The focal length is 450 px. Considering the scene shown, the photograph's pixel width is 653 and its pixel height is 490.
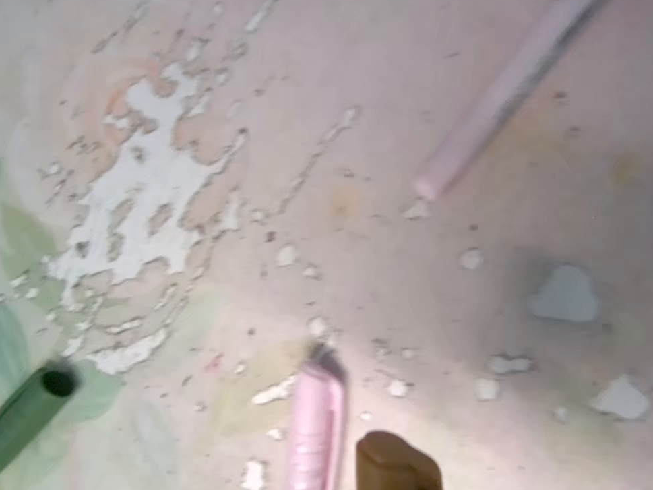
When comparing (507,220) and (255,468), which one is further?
(255,468)

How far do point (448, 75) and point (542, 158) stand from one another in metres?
0.04

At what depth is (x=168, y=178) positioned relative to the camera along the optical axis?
0.590ft

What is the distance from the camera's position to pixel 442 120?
148 millimetres

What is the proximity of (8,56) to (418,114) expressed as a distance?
15.9 cm

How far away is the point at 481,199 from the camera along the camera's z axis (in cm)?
14.3

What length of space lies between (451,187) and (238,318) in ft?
0.29

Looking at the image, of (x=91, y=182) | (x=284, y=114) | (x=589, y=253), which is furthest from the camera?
(x=91, y=182)

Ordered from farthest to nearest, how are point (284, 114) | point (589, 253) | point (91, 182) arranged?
point (91, 182), point (284, 114), point (589, 253)

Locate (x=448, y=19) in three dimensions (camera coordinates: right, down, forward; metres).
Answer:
(0.040, -0.066, 0.147)

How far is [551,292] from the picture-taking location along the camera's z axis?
0.444 ft

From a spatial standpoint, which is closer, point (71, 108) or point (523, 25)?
point (523, 25)

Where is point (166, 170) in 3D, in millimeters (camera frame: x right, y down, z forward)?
(-56, -24, 180)

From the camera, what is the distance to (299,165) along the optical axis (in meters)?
0.16

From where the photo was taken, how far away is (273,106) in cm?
16.7

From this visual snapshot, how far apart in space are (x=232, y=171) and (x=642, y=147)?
134 mm

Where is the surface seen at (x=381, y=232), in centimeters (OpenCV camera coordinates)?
(2.0, -0.3, 15.4)

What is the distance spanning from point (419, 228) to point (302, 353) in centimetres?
5.9

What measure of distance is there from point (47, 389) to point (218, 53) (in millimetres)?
131

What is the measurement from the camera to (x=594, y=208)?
0.432ft

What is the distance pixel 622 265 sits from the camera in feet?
0.42

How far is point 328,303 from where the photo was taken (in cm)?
16.0
